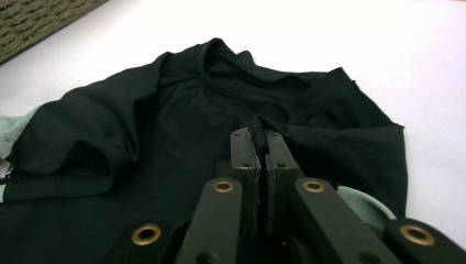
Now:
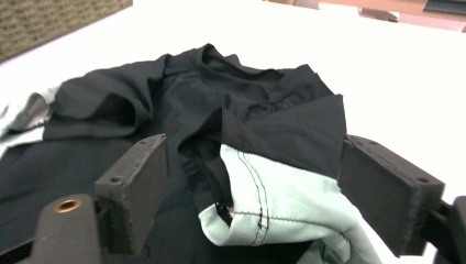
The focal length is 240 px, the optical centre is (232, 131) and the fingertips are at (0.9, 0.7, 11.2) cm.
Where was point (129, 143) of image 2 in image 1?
[107, 201]
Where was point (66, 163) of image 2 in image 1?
[32, 231]
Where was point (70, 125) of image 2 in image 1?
[35, 182]
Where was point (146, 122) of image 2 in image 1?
[132, 166]
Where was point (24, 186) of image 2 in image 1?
out of view
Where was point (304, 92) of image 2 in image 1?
[337, 112]
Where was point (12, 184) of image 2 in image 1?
out of view
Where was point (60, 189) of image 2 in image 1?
[35, 259]
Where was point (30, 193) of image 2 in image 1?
out of view
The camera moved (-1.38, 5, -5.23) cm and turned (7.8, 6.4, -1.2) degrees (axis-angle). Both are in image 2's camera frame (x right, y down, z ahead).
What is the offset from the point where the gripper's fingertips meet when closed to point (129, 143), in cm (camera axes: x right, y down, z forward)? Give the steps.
Match in image 1: (107, 201)
Lens distortion: small
Without the rotation = (107, 201) rotated by (-7.8, -6.4, 1.2) degrees = (61, 241)
Disparity in y = 241 - 143 = 98 px
Pixels from centre = 241 - 131 = 110 px
Depth = (focal length * move down - pixels from centre * move ahead) / disparity = (240 * 5 - 110 * (-5.23)) / 98 = (1200 - (-575.3)) / 98 = 1775.3 / 98 = 18.1 cm
Right of the camera = (x - centre x) * depth / focal length = (129 - 232) * 18.1 / 240 = -7.8 cm
Down from the camera = (y - centre y) * depth / focal length = (143 - 131) * 18.1 / 240 = 0.9 cm
Offset = (right, down, depth) - fingertips = (-7.8, 0.9, 18.1) - (0.9, 0.7, 11.2) = (-8.7, 0.2, 6.9) cm
Between the fingers? no
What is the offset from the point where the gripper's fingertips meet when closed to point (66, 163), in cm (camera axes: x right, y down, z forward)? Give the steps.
Match in image 1: (32, 231)
Lens distortion: small
Without the rotation = (32, 231) rotated by (-7.8, -6.4, 1.2) degrees = (-40, 281)
Disparity in y = 281 - 163 = 118 px
Pixels from centre = 281 - 131 = 150 px
Depth = (focal length * move down - pixels from centre * move ahead) / disparity = (240 * 5 - 150 * (-5.23)) / 118 = (1200 - (-784.5)) / 118 = 1984.5 / 118 = 16.8 cm
Right of the camera ~ -11.8 cm
Down from the camera ~ 2.2 cm
Offset = (right, down, depth) - fingertips = (-11.8, 2.2, 16.8) - (0.9, 0.7, 11.2) = (-12.7, 1.5, 5.6) cm
Between the fingers? no
